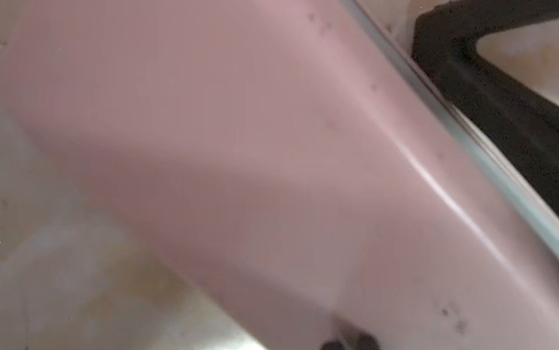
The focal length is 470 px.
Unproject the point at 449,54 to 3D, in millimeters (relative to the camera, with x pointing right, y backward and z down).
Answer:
(47, -124, -31)

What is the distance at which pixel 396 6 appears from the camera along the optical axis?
135mm

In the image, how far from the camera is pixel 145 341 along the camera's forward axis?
0.139 m

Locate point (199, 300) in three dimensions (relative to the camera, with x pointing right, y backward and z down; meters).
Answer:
(-0.020, -0.140, 0.030)

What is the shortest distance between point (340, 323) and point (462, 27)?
77mm

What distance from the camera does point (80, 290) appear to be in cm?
13.3

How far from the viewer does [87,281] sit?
13.3cm

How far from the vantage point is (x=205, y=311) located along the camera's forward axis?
0.461 ft

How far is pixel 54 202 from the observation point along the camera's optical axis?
128 mm

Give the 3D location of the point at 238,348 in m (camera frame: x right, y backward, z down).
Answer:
(-0.010, -0.144, 0.044)

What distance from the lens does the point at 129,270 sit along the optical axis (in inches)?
5.30

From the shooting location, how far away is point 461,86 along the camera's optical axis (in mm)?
121

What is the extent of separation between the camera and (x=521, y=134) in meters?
0.106
